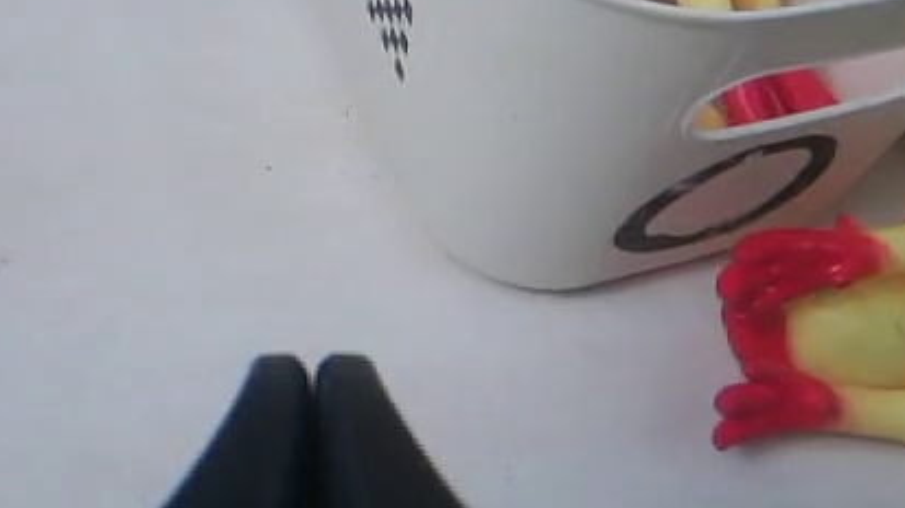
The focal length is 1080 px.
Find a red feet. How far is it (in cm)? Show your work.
Location: (781, 401)
Edge pixels: (718, 411), (829, 387)
Size in pixels = √((829 - 718)² + (411 - 387)²) = 114 px
Physical size ≈ 3.3 cm
Depth = focal length × physical size / size in pixels = 1080 × 3.3 / 114 = 31.3 cm
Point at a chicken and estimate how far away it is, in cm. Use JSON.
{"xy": [844, 318], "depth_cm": 30.9}
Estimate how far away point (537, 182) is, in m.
0.291
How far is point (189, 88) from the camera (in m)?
0.386
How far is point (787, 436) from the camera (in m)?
0.325
